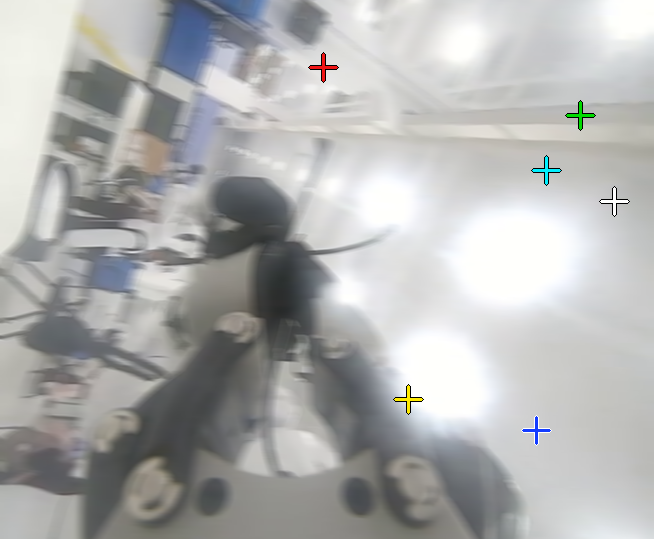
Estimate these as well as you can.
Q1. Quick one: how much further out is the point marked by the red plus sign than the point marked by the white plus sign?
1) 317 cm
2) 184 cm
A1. 2

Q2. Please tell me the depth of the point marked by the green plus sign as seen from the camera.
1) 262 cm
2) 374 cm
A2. 2

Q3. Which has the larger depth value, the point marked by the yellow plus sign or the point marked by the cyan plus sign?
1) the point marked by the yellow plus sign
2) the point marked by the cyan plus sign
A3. 2

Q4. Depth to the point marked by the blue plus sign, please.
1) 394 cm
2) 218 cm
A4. 1

